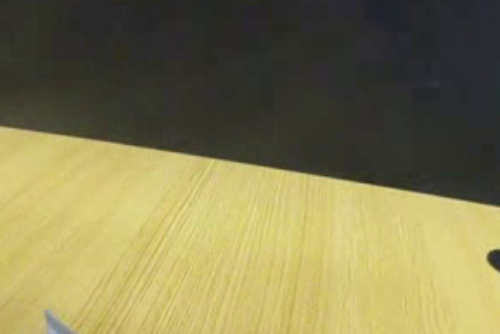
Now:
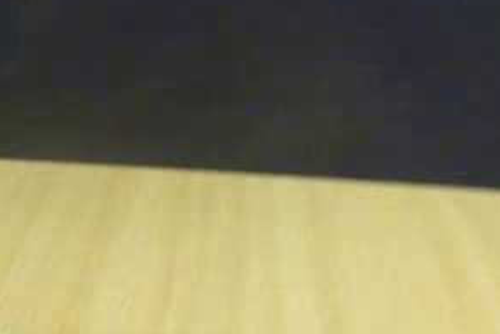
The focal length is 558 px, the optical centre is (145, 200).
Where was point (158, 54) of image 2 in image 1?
[53, 11]
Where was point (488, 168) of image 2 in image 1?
[384, 145]
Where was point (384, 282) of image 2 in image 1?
[221, 224]
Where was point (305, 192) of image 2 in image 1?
[186, 157]
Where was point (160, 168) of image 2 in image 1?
[60, 127]
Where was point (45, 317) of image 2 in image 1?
out of view
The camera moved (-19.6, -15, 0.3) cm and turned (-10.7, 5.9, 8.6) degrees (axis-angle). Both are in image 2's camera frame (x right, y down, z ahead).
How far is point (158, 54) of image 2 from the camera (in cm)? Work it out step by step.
Same point in image 1: (53, 11)
Lens distortion: too large to triangulate
Estimated depth: about 47.1 cm
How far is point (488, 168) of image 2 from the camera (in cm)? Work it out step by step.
Same point in image 1: (384, 145)
Lens distortion: too large to triangulate
Estimated depth: about 50.5 cm
